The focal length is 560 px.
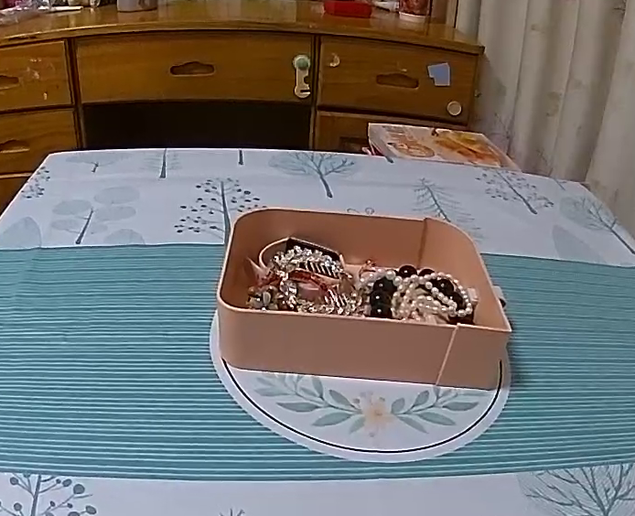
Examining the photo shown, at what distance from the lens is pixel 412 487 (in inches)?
10.99

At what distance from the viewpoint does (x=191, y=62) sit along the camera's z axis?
3.557ft

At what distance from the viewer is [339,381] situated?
0.341 metres

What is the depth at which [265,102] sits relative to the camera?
1.150 meters

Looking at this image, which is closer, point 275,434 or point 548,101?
point 275,434

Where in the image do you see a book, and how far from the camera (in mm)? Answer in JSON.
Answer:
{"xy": [443, 143], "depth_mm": 1013}

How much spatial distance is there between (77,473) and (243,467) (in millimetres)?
90

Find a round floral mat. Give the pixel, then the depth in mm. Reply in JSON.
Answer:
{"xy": [360, 417], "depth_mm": 317}

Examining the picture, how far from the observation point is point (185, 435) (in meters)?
0.292

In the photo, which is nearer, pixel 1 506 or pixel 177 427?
pixel 1 506

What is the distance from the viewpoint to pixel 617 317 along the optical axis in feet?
1.436

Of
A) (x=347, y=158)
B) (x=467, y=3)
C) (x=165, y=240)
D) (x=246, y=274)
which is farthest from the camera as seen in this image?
(x=467, y=3)

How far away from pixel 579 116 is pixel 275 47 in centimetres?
58.8

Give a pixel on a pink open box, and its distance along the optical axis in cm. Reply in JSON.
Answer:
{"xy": [351, 353], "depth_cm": 33.1}

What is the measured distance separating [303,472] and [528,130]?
929 mm

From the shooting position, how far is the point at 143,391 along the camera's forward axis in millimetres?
317

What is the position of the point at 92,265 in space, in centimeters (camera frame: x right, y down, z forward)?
(-17.6, 0.3, 42.1)

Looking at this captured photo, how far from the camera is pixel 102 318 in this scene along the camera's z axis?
368 millimetres

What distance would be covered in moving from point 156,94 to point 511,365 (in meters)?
0.966

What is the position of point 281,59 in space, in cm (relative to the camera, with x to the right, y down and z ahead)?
(-6.0, -40.6, 109.4)
